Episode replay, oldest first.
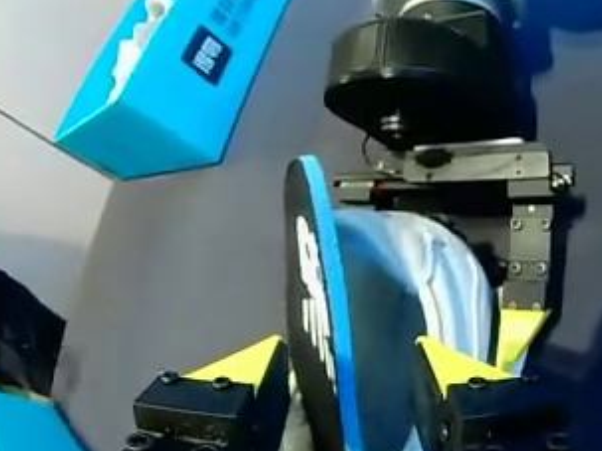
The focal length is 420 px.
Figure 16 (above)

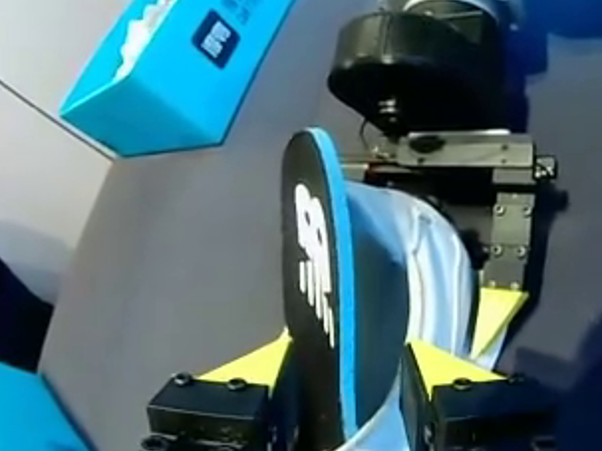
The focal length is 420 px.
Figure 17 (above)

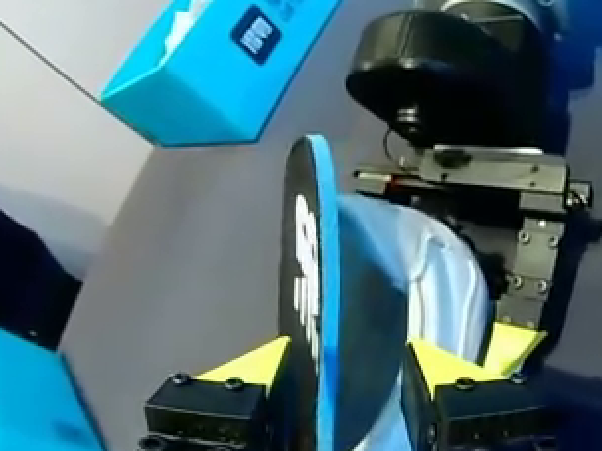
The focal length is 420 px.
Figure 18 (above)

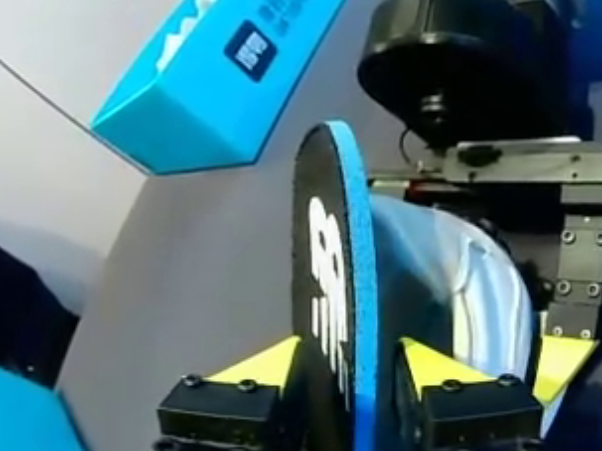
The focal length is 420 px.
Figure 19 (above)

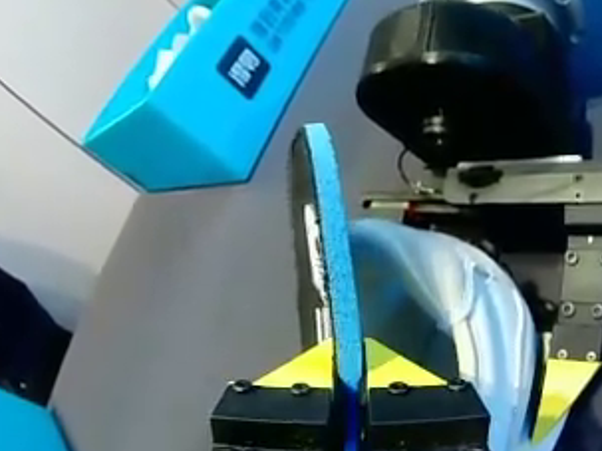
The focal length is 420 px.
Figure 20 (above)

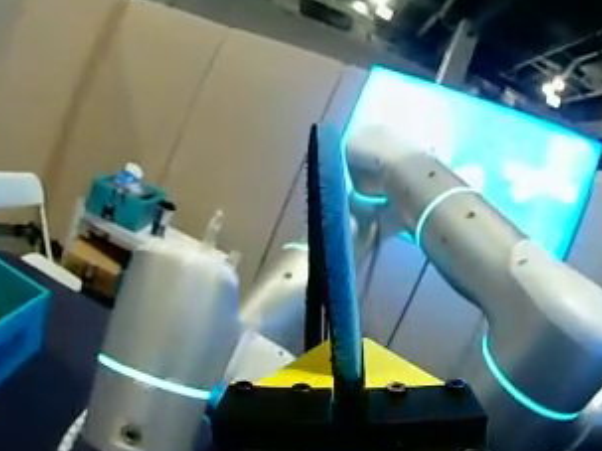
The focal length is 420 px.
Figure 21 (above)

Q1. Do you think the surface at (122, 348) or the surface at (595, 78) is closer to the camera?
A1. The surface at (122, 348)

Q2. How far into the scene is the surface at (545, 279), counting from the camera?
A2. ~30.7 cm

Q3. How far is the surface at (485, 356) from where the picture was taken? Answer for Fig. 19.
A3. ~11.6 cm

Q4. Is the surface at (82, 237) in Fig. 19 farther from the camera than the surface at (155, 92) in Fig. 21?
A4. No

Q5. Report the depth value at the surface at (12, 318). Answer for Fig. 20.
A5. ~81.4 cm

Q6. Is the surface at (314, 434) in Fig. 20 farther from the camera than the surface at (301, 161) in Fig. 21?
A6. No

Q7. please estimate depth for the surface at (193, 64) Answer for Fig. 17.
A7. ~43.5 cm

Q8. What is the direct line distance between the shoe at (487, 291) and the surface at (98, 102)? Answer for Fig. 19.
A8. ~164.3 cm

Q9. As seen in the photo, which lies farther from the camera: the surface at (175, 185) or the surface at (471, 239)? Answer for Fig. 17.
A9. The surface at (175, 185)

